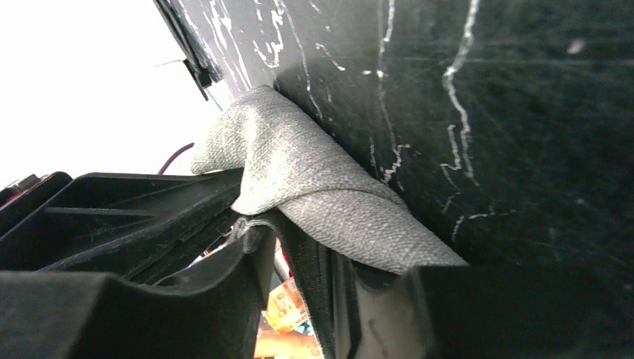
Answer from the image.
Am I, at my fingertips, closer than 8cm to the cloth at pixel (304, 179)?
yes

